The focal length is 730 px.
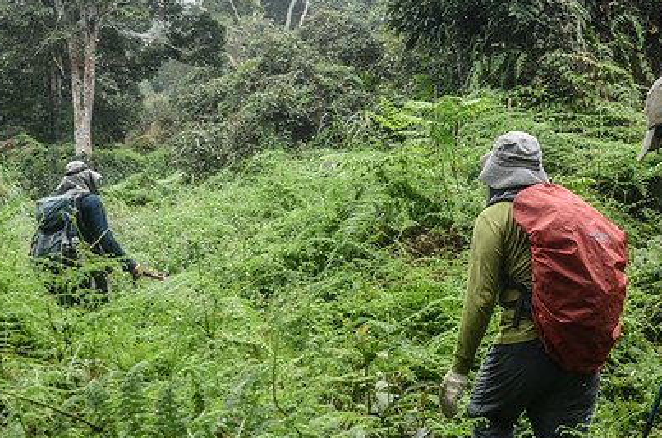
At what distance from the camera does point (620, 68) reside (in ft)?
33.3

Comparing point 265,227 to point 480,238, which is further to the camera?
point 265,227

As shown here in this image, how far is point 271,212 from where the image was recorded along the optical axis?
32.7 ft

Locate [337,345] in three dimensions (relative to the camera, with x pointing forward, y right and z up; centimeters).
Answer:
(519, 6, -91)

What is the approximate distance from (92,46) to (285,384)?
23.6 meters

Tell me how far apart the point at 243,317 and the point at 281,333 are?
35 cm

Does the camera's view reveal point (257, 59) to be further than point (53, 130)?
No

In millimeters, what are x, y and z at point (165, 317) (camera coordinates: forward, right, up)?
(4750, -1035, -631)

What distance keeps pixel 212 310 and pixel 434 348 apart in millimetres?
1507

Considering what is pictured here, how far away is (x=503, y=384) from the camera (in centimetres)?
342

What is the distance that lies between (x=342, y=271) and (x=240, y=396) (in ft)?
12.6

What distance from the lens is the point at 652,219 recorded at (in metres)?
7.15

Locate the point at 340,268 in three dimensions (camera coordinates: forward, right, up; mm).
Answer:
(6876, 108, -469)

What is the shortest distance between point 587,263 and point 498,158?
719 mm

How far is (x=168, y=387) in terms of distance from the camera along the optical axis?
8.90 ft

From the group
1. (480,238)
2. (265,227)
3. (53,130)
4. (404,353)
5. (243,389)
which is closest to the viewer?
(243,389)

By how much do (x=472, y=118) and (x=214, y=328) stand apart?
17.3 feet

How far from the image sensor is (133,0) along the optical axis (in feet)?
84.1

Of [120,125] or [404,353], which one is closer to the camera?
[404,353]

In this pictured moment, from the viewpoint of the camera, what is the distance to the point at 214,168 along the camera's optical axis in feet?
59.4

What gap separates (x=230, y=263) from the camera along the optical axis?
7.71 metres

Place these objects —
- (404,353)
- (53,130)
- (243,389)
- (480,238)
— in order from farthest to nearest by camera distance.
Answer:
(53,130), (404,353), (480,238), (243,389)

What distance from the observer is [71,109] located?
89.2 ft
